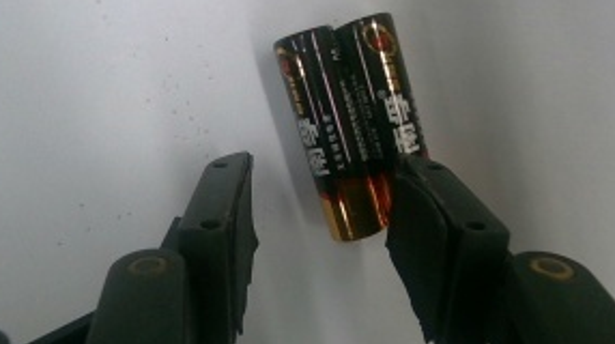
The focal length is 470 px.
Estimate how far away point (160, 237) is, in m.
0.116
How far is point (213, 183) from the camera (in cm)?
8.5
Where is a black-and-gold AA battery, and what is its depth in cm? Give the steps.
Position in the image: (310, 54)
Edges: (301, 32), (363, 235)
Apparent span = sqrt((363 - 301)^2 + (235 - 32)^2) = 212 px
Actual span: about 4.8 cm
Distance from the camera = focal length * actual span / apparent span = 470 * 4.8 / 212 = 10.6 cm
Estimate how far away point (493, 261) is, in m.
0.071
